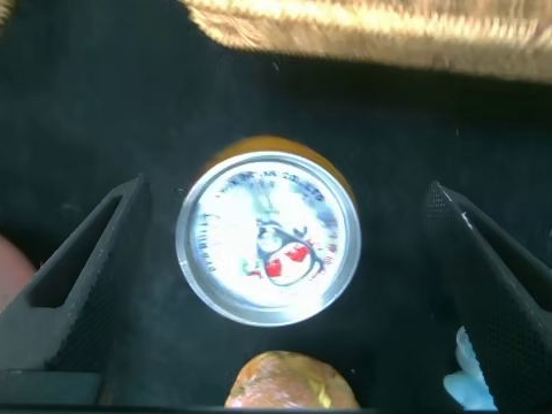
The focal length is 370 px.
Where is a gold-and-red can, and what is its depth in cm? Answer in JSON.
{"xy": [269, 236], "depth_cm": 12.8}
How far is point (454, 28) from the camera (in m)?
0.120
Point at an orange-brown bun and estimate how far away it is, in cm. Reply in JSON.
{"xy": [284, 385], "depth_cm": 20.0}
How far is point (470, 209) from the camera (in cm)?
10.5
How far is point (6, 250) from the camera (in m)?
0.182
